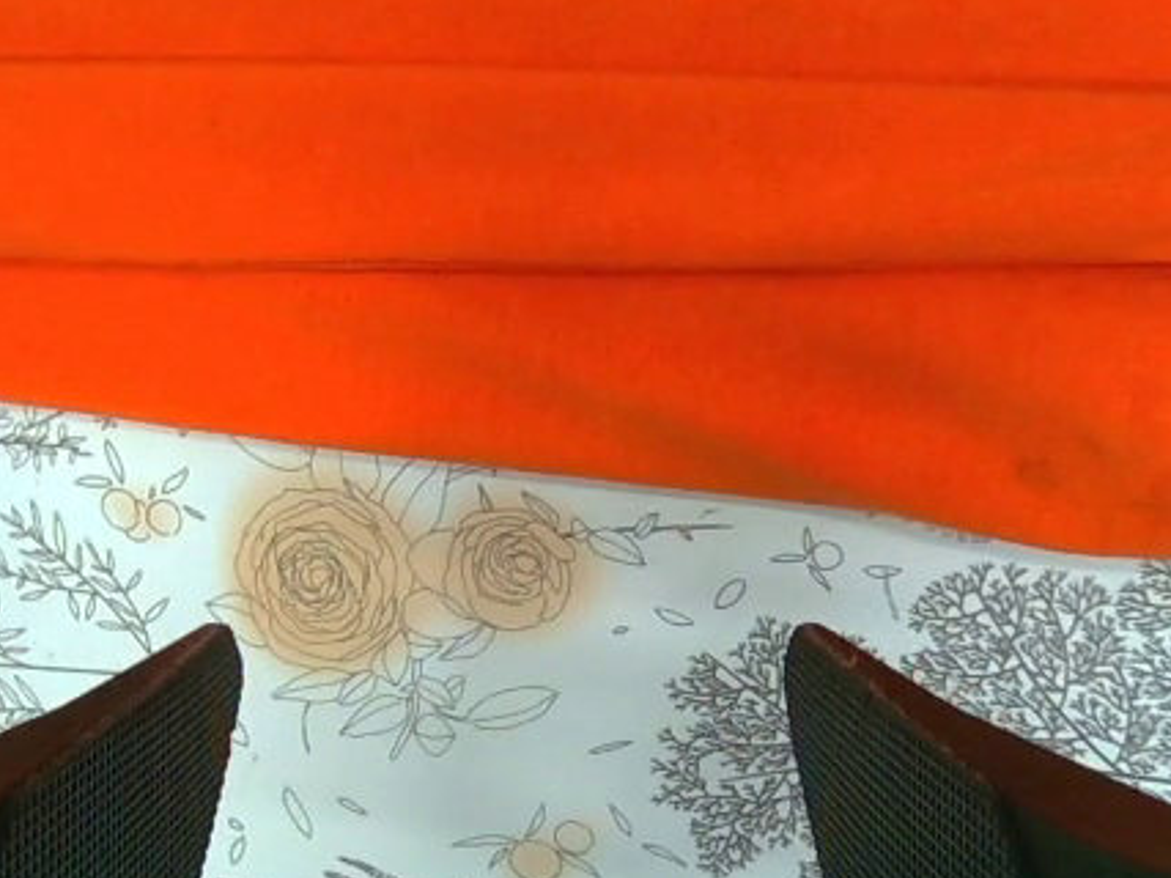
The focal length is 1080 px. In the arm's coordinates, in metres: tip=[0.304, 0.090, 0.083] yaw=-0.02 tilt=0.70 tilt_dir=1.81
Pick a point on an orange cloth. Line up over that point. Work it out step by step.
Orange cloth: pixel (936, 182)
Going straight down, the gripper lands at: (586, 538)
Error right in the image ≈ 0.060 m
Error up in the image ≈ 0.067 m
Image right, in the arm's axes = (cos(yaw), sin(yaw)) = (cos(-0.02), sin(-0.02)) = (1.000, -0.020)
Image up, in the arm's axes = (-sin(yaw), cos(yaw)) = (0.020, 1.000)
Move = error right * image right + error up * image up = 0.060 * (1.000, -0.020) + 0.067 * (0.020, 1.000) = (0.061, 0.066) m
New position = tip + move = (0.304, 0.090) + (0.061, 0.066) = (0.365, 0.156) m
Distance to move = sqrt(0.061^2 + 0.066^2) = 0.090 m
Lined up before the move (within 0.02 m)? 0.090 >= 0.02, so no
